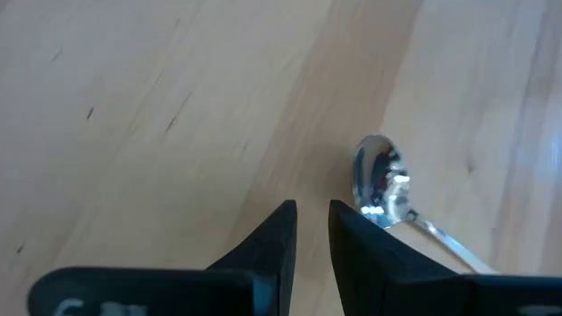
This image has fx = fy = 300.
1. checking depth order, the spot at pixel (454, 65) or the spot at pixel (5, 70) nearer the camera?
The spot at pixel (5, 70).
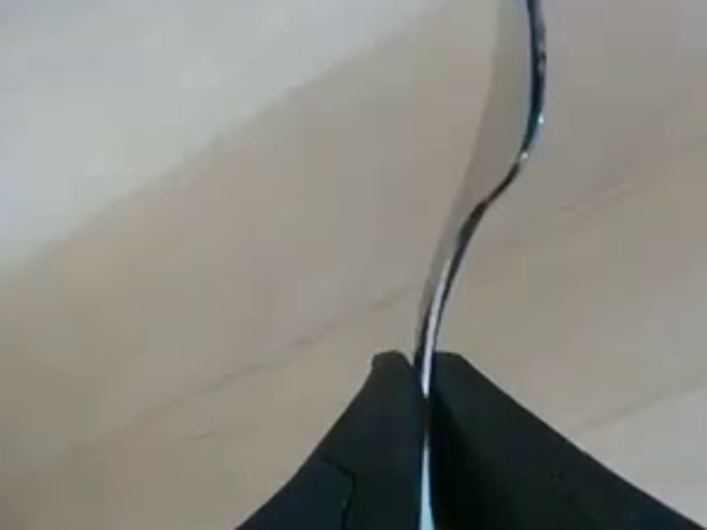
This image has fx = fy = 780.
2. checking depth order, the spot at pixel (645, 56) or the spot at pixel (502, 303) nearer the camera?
The spot at pixel (645, 56).
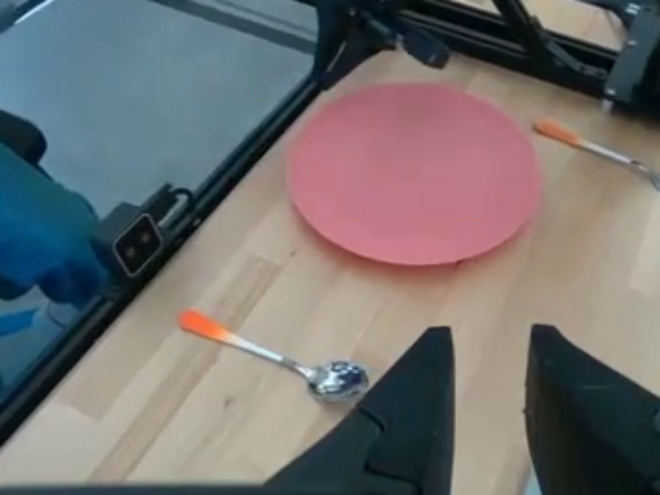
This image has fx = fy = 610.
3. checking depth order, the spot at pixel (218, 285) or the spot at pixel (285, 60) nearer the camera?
The spot at pixel (218, 285).
